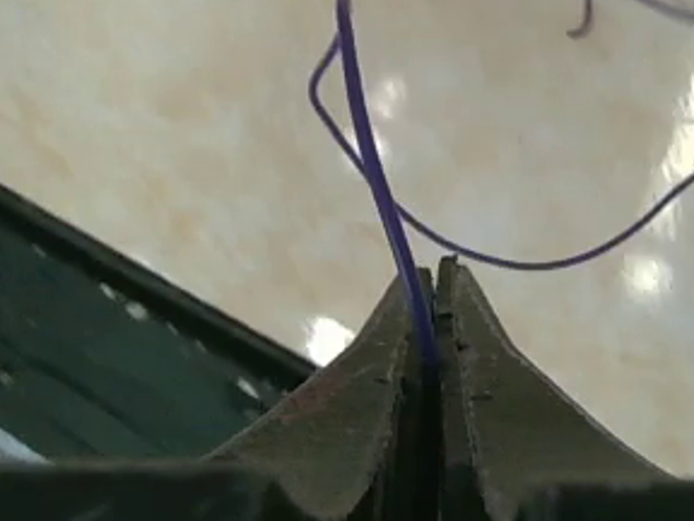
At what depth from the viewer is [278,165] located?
374 mm

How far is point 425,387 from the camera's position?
0.099 meters

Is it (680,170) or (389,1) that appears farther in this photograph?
(389,1)

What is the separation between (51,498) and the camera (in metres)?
0.036

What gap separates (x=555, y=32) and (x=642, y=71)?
0.031 m

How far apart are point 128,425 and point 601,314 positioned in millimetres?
247

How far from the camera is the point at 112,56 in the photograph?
40.4 cm

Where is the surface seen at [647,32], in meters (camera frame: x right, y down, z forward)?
(0.091, -0.069, 0.275)

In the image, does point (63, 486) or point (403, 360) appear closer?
point (63, 486)

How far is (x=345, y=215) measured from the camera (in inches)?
14.30

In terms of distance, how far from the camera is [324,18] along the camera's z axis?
0.338 metres

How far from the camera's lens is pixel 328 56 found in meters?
0.341

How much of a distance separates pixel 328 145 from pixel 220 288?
0.299ft

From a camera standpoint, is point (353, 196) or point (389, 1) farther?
point (353, 196)

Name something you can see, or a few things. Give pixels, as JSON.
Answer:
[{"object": "purple strand", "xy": [372, 162]}]

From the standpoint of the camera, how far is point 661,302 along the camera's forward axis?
303mm

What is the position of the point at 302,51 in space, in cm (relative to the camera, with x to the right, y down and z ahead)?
(-1.6, -7.8, 34.9)

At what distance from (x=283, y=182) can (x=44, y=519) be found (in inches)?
13.48
